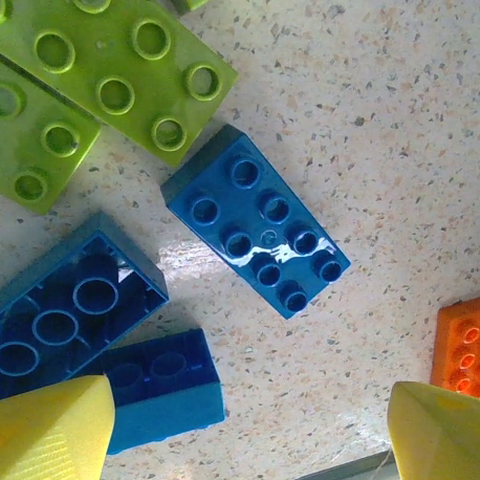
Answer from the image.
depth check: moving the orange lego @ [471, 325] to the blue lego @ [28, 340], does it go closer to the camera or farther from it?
Closer.
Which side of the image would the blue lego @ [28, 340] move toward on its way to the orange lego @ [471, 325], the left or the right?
Right.
